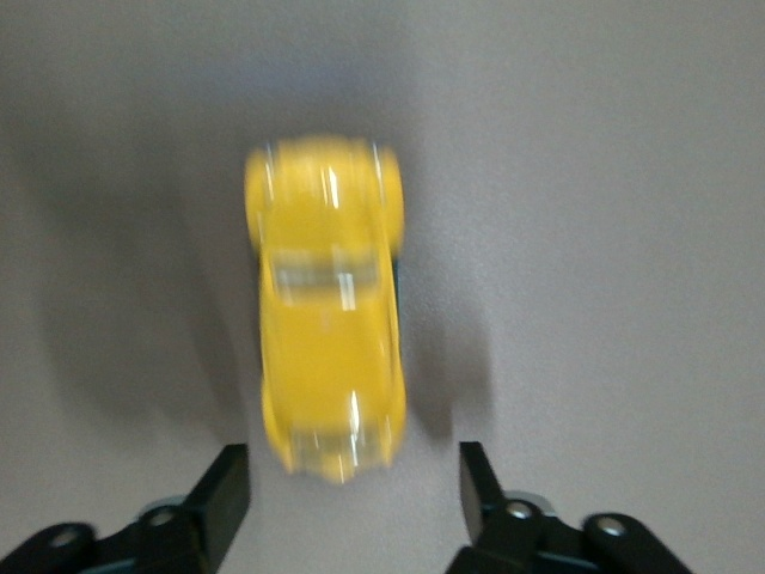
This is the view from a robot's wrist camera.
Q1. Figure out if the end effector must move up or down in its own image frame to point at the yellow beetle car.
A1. The gripper, to aim squarely at the yellow beetle car, must move in the image up.

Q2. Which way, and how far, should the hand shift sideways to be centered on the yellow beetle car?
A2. Laterally, the yellow beetle car lies away from the gripper tips by 0.5 cm to the left.

